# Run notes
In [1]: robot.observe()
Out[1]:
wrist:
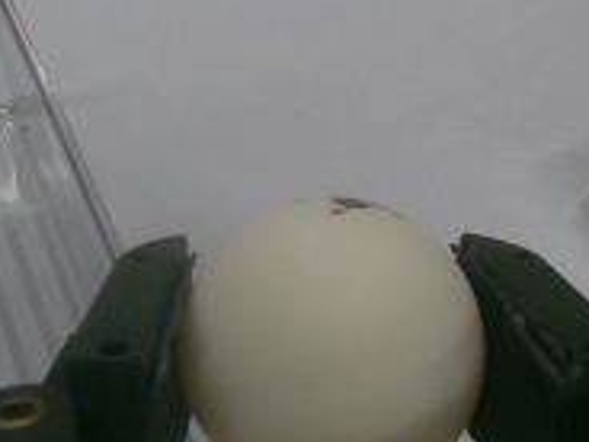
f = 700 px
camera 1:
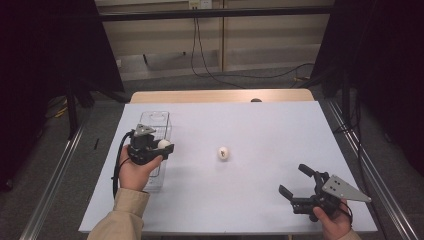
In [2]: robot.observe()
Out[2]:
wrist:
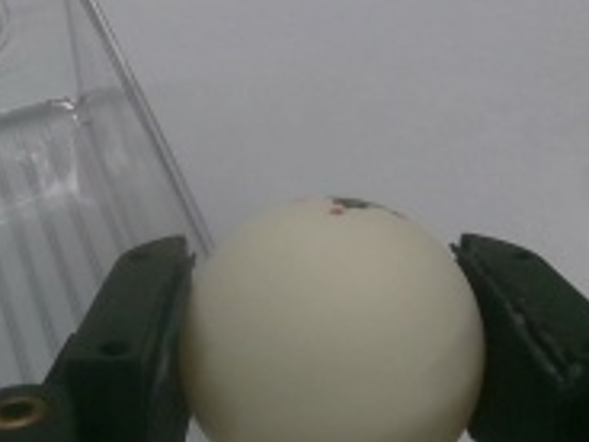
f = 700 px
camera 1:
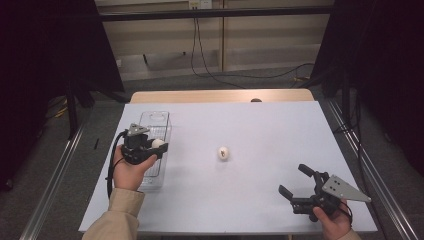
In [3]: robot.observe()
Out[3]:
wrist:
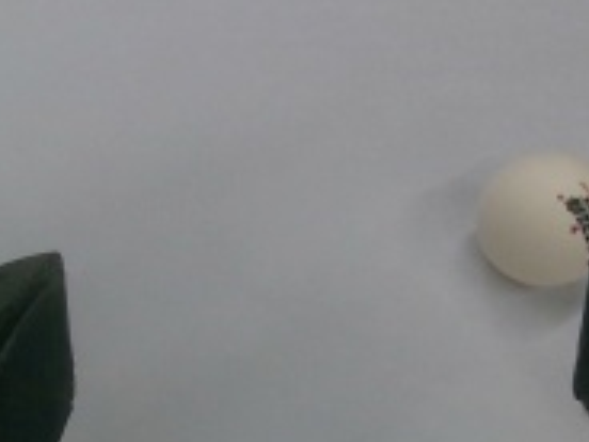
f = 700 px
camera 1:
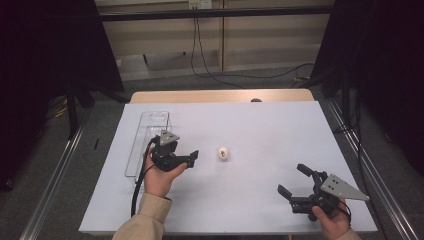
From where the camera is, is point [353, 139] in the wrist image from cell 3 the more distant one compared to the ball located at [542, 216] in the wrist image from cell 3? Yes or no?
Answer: yes
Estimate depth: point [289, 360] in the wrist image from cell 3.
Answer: It's roughly 19.6 cm from the lens.
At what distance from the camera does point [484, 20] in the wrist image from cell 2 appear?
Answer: 32.4 cm or so.
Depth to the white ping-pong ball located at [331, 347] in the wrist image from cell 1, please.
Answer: It's 7.0 cm away.
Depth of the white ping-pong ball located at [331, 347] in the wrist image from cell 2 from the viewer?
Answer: Maybe 7.1 cm.
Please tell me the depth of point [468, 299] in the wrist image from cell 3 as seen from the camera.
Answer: It's 21.6 cm away.
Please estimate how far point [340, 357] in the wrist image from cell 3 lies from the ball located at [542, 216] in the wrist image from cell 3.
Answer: ~6.8 cm
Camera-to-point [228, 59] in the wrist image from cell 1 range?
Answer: It's 28.6 cm away.
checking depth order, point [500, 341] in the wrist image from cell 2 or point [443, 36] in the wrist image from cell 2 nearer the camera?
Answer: Point [500, 341] in the wrist image from cell 2, it seems.
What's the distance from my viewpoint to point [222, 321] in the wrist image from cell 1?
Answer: Somewhere near 8.0 cm.
